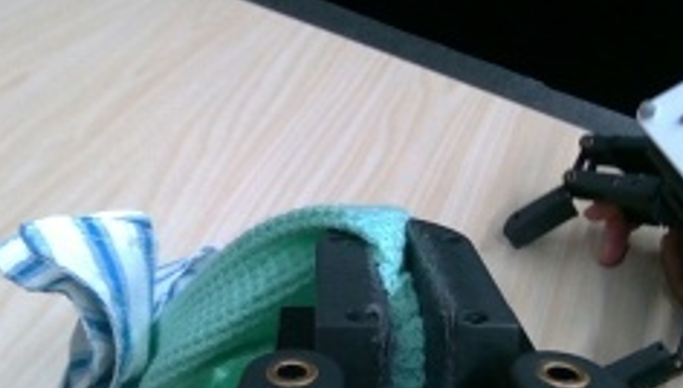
the depth at the point at 7,348? Reply in plain English.
Answer: It's 271 millimetres away.
Give me the depth of the point at 397,186. Reply in plain English.
Answer: It's 384 millimetres away.
how far away is the point at 371,369 from the camera in this shot
Reply in plain English.
Answer: Approximately 76 millimetres.
Calculate the distance from the point at 7,348 to the point at 371,369. Reply in plain English.
Answer: 252 millimetres
